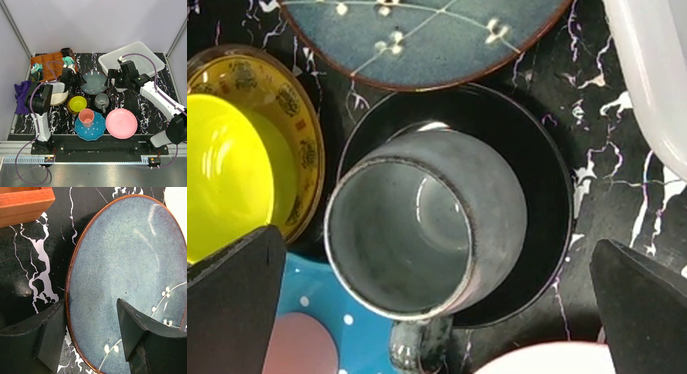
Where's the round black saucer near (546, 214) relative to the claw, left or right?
right
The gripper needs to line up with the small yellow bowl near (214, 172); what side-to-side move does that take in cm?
left: 15.8
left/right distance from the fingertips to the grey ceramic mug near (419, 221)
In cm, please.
left: 1.0
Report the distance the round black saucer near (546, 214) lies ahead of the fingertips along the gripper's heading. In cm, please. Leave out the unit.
9.8
